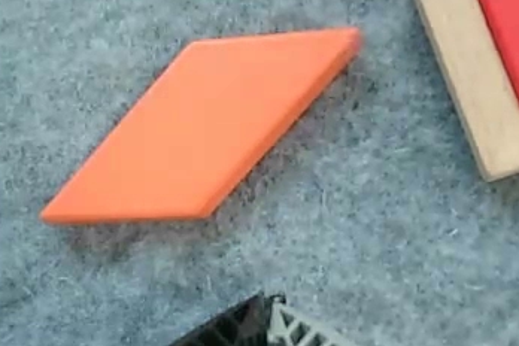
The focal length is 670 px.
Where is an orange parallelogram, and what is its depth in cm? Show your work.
Position in the image: (202, 126)
Opposite edges: (154, 82), (250, 169)
Apparent size = sqrt((250 - 154)^2 + (169 - 82)^2) = 130 px
Actual size: about 2.6 cm
Depth = focal length * actual size / apparent size = 670 * 2.6 / 130 = 13.4 cm
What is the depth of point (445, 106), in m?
0.132
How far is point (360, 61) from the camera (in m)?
0.136
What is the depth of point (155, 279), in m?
0.140
